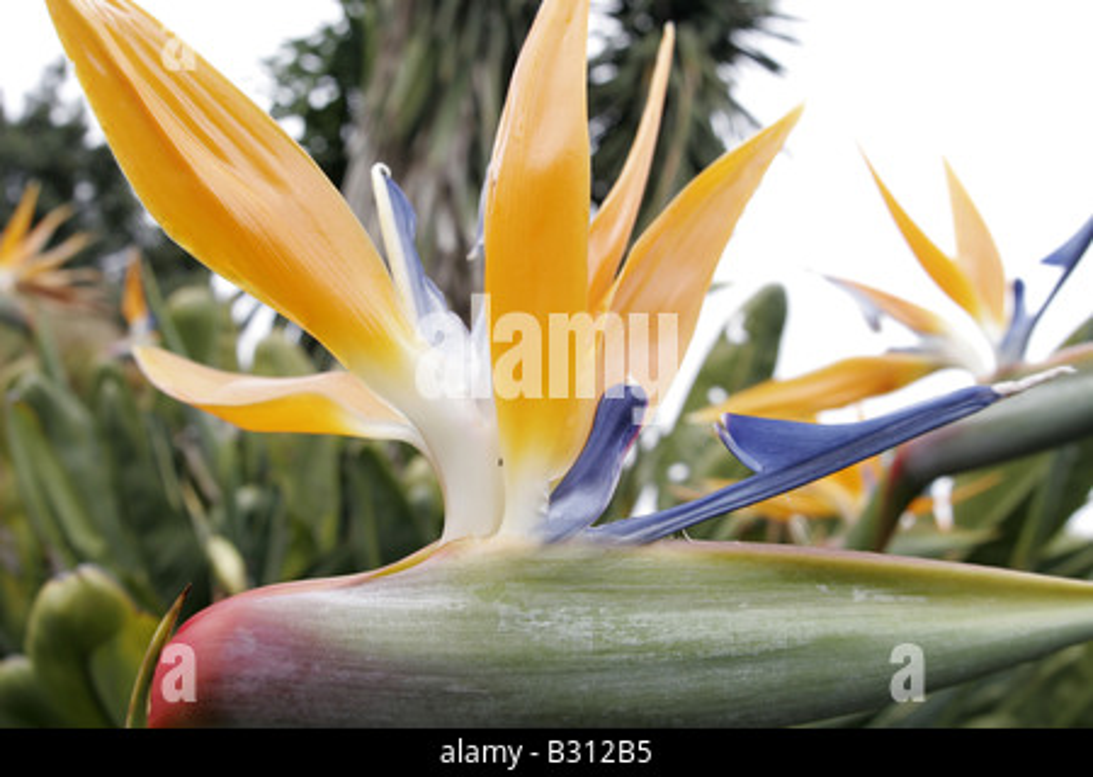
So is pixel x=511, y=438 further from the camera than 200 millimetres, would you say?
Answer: yes
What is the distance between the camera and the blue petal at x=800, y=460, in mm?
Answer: 299
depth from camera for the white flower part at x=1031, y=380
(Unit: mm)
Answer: 311
